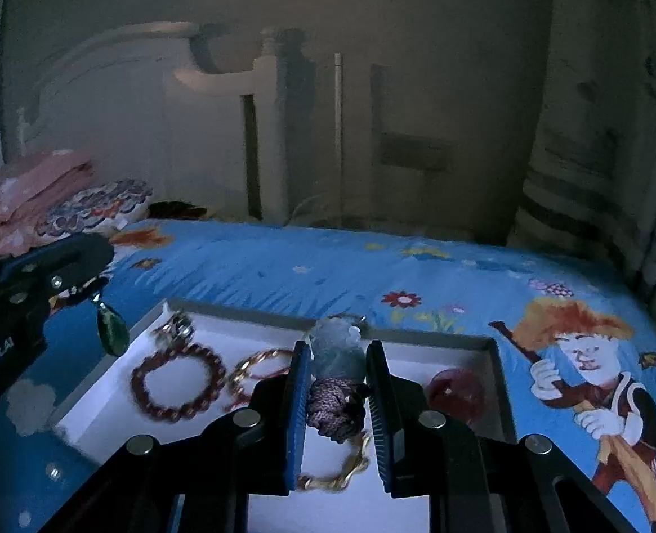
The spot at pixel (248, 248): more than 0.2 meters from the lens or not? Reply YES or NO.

YES

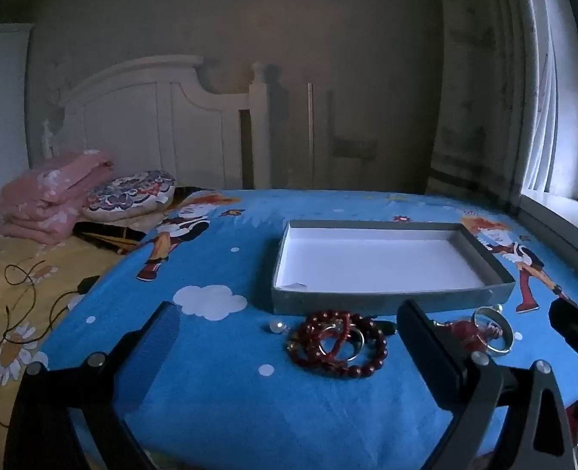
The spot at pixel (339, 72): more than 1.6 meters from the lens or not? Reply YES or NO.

NO

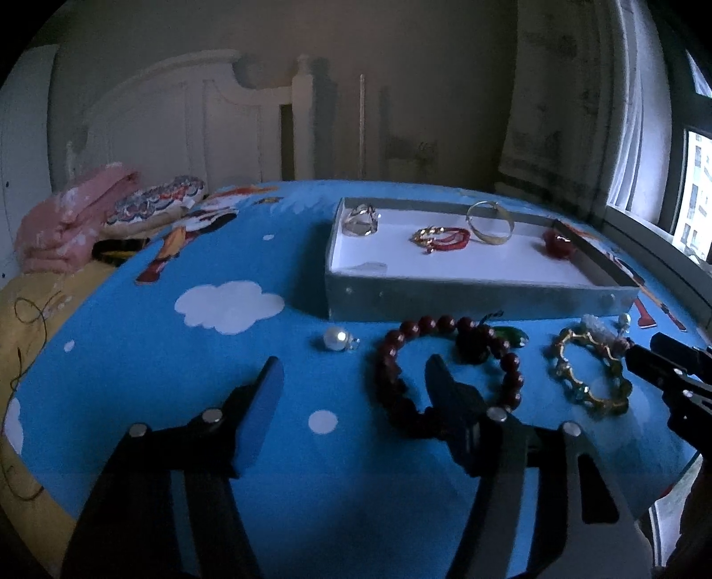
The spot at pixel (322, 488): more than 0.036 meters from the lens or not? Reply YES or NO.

YES

